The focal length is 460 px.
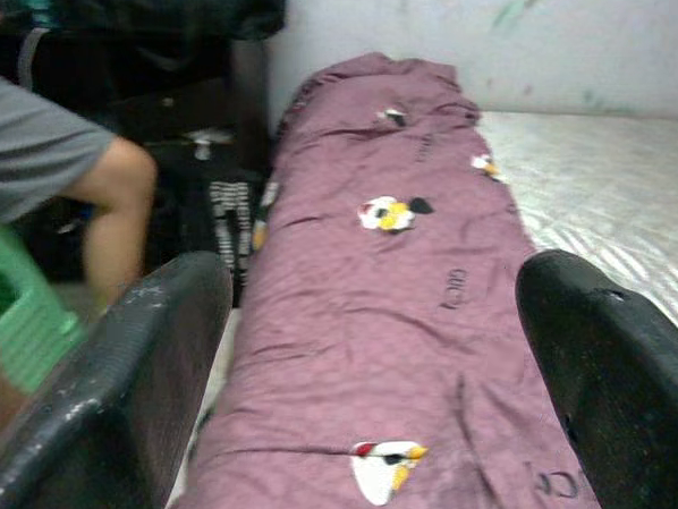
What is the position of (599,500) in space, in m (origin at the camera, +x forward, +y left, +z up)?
(0.072, -0.041, -0.039)

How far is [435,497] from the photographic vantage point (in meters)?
0.362

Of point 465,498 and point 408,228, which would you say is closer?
point 465,498

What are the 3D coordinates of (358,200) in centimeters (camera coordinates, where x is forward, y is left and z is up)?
(86.2, -3.7, 10.2)

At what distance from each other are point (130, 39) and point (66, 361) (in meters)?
1.073

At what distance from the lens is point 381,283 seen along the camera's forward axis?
66.3cm

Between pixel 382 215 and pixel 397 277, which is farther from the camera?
pixel 382 215

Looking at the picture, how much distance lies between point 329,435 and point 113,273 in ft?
2.064

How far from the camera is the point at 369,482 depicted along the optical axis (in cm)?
42.0

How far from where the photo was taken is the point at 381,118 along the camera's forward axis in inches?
44.20

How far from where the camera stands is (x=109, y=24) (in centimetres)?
93.4

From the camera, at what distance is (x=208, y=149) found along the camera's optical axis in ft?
3.706

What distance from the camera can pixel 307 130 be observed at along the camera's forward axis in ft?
3.556

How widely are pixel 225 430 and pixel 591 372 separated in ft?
1.536

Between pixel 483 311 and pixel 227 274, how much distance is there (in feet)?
1.834

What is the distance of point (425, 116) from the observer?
1159 mm

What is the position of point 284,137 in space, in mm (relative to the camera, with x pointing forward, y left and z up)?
(1205, 144, 306)

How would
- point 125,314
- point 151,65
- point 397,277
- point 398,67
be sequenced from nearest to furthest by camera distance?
point 125,314 < point 397,277 < point 151,65 < point 398,67

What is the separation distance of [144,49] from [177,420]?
1067mm

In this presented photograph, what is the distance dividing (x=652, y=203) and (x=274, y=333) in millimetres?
815

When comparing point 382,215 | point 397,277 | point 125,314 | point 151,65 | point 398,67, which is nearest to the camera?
point 125,314

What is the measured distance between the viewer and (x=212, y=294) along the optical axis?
94 mm

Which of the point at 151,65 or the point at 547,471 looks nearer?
the point at 547,471
